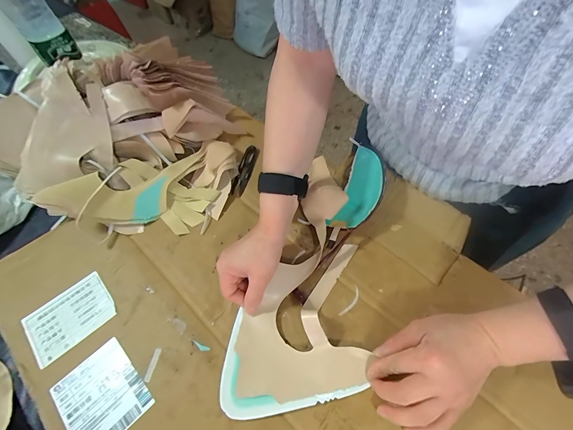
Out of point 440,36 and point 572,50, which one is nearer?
point 572,50

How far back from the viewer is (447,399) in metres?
0.265

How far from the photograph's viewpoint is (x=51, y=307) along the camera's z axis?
1.287 ft

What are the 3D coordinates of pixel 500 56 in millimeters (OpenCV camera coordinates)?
(112, -83, 150)

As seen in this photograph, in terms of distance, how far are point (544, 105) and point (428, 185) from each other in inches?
8.95

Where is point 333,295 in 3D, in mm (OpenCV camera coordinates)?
(62, 106, 379)

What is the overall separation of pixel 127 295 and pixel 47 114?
28.6 cm

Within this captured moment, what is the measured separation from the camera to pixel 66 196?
1.329 ft

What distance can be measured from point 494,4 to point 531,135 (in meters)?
0.070

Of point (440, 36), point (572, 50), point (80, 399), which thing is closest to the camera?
point (572, 50)

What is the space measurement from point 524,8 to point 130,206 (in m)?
0.474

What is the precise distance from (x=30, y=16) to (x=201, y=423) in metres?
0.692

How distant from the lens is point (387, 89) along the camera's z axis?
209mm

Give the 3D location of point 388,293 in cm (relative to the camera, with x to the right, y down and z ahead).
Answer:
(13.2, 10.2, 37.4)

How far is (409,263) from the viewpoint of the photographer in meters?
0.391

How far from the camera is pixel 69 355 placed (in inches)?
14.18

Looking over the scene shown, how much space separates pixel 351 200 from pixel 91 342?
15.47 inches

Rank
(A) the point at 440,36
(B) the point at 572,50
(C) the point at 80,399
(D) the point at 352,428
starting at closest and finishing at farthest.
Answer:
(B) the point at 572,50, (A) the point at 440,36, (D) the point at 352,428, (C) the point at 80,399

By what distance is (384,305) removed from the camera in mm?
367

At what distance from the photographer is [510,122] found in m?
0.161

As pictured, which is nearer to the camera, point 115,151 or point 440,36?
point 440,36

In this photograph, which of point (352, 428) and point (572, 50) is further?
point (352, 428)

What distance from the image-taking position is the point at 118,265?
43.1 centimetres
